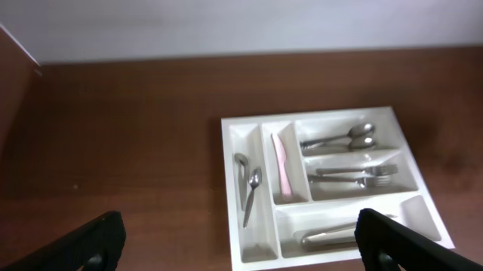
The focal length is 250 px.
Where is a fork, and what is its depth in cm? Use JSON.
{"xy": [383, 169], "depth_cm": 59.2}
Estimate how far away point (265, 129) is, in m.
0.606
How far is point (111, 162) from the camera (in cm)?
59.1
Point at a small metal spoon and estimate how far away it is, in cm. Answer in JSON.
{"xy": [242, 160], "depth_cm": 59.7}
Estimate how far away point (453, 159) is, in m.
0.615
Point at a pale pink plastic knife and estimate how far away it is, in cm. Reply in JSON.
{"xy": [281, 153], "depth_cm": 60.7}
